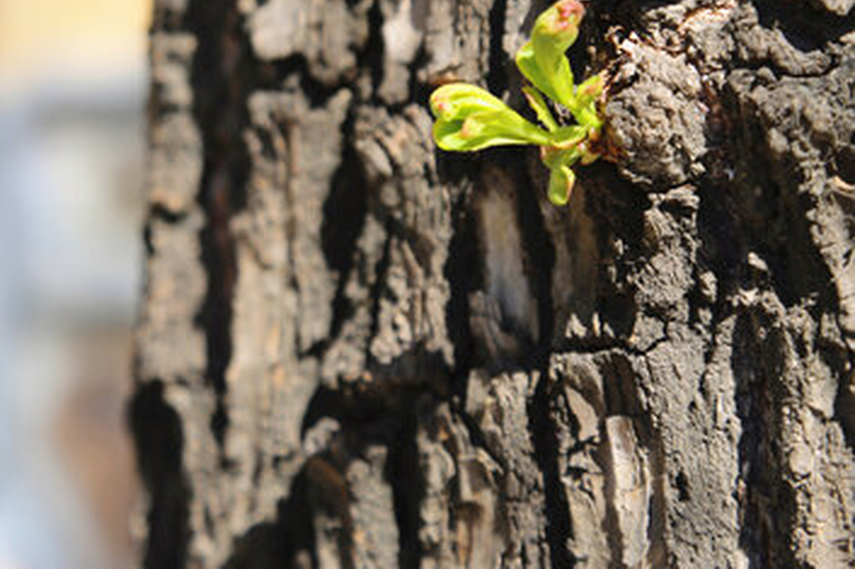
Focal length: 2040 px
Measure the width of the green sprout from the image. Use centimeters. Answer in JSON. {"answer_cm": 3.0}
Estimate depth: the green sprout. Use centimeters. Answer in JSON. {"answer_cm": 36.0}
